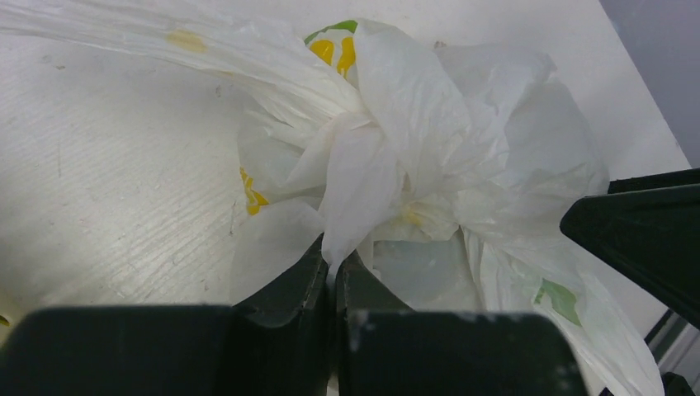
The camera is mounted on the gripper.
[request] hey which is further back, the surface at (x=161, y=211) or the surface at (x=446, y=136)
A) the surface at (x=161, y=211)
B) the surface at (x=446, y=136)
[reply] A)
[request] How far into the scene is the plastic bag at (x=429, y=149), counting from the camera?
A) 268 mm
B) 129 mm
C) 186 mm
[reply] B)
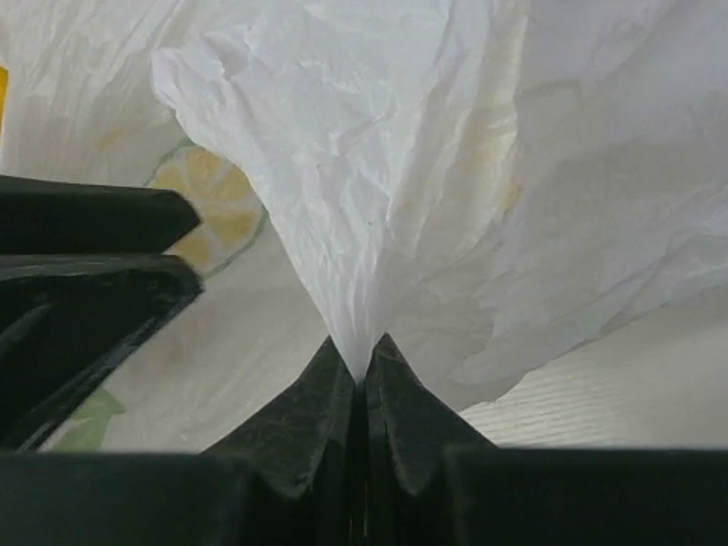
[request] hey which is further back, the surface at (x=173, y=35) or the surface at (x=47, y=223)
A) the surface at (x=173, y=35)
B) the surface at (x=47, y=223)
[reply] A)
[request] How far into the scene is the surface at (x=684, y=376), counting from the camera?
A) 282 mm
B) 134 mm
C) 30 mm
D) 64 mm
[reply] A)
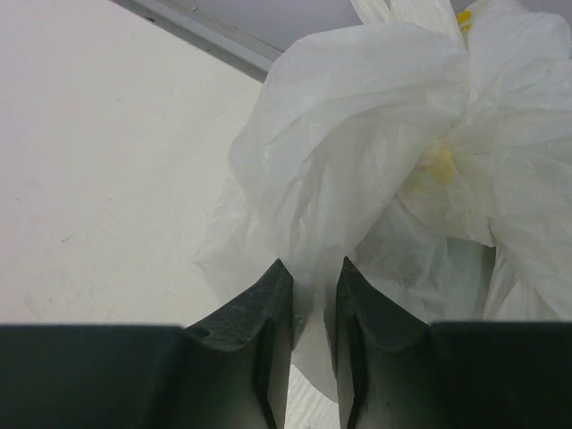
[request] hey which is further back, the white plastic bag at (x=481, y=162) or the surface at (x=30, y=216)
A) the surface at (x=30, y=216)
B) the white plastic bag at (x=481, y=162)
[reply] A)
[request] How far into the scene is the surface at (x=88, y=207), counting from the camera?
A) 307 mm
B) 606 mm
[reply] A)
